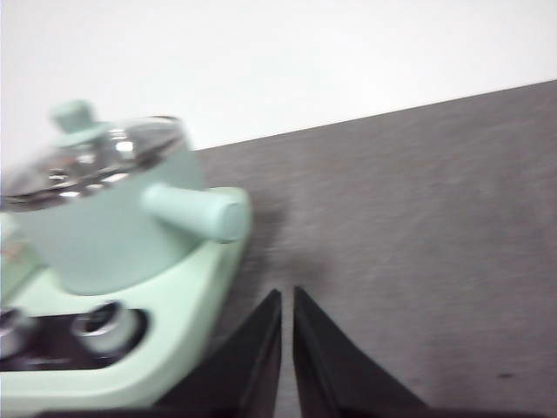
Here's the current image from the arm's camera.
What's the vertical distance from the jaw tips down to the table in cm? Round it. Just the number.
14
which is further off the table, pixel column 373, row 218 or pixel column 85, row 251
pixel column 85, row 251
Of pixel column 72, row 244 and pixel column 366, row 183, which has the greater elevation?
pixel column 72, row 244
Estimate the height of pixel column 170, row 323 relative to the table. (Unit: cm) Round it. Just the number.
5
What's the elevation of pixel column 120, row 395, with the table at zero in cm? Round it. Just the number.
5
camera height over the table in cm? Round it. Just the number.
22
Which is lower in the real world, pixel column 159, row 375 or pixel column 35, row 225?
pixel column 159, row 375
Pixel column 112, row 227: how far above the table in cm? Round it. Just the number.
11
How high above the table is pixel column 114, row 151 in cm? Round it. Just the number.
14
